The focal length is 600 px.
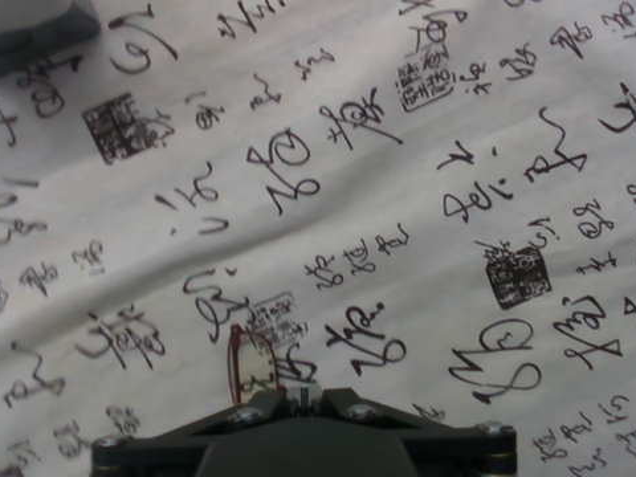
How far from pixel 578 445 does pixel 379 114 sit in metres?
0.219

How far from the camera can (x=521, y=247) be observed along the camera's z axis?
1.087 feet

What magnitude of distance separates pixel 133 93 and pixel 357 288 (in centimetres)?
16.1

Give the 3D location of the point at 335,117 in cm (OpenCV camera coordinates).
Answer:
(1.0, -6.5, 32.1)

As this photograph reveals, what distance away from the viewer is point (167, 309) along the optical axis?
332 millimetres

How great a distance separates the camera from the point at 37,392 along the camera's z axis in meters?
0.334

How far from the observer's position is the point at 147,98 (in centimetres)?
32.1

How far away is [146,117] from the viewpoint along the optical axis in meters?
0.322

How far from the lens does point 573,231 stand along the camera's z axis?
33.2 cm

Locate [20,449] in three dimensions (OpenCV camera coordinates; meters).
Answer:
(-0.166, 0.118, 0.336)

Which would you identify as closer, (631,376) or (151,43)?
(151,43)

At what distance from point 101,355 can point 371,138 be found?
7.52 inches

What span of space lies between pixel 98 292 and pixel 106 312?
0.012 metres

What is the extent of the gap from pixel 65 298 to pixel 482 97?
25.2 cm

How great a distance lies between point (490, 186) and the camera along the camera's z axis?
1.076 ft

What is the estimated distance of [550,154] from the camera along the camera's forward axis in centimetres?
32.9

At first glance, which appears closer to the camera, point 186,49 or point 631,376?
point 186,49

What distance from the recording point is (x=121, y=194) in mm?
325

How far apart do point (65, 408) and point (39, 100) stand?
16.9cm

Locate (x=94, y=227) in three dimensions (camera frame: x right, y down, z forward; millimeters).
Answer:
(-121, -6, 326)
